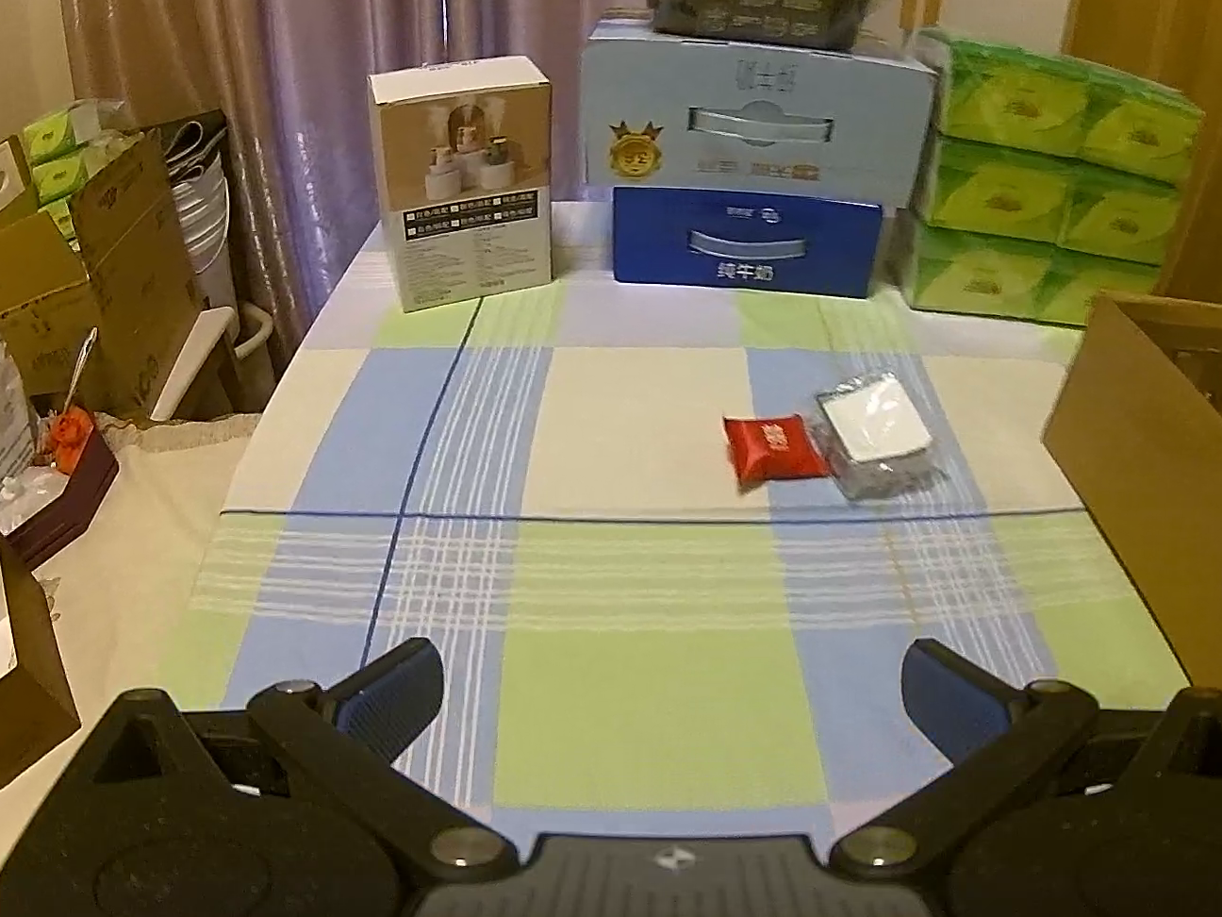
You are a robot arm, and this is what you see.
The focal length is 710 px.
the depth move for the pale blue carton at <756, 112> to reach the open cardboard box at <1180, 475>, relative to the camera, is closer
the white product box at <462, 184> is the destination; in depth from the camera, the open cardboard box at <1180, 475> goes farther
Carrying the white product box at <462, 184> to the open cardboard box at <1180, 475> means a horizontal move to the right in the frame.
To reach the open cardboard box at <1180, 475>, the pale blue carton at <756, 112> would have to move horizontally in the image, toward the right.
Carrying the silver-and-white foil packet at <879, 432> to the open cardboard box at <1180, 475> means a horizontal move to the right in the frame.
Horizontally in the image, the white product box at <462, 184> is, relative to the small red packet at <771, 453>, to the left.
Vertical direction in the photo, the small red packet at <771, 453> to the pale blue carton at <756, 112>: up.
